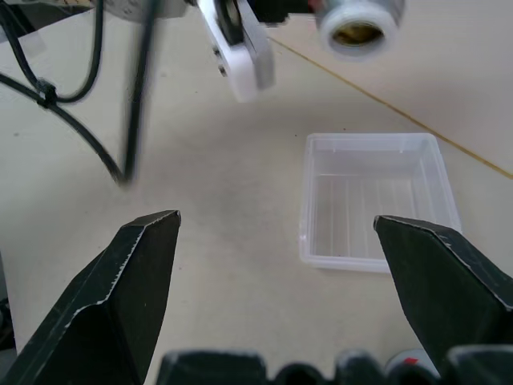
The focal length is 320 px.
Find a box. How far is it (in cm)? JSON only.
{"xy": [377, 200], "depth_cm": 25.8}
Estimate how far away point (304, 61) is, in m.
0.383
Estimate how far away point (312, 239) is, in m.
0.244
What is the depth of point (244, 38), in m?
0.141
